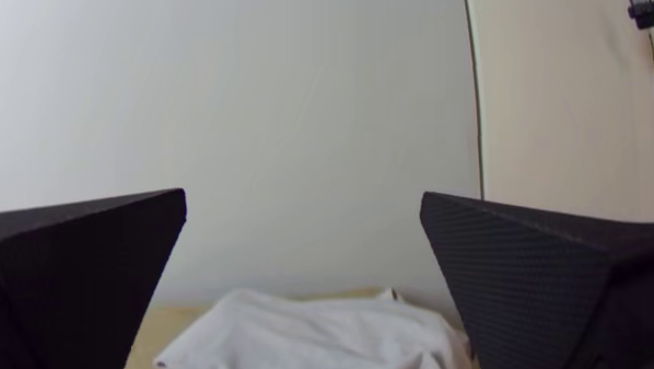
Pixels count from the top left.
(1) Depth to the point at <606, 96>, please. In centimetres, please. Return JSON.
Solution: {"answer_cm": 85.1}
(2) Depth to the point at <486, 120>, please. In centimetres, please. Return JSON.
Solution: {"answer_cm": 72.0}
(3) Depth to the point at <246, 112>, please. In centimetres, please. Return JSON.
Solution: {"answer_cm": 58.5}
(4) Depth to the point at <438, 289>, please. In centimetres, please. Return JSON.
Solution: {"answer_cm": 73.0}
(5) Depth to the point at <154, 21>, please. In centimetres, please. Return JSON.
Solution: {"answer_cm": 52.0}
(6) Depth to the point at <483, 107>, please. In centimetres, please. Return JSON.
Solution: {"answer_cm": 71.5}
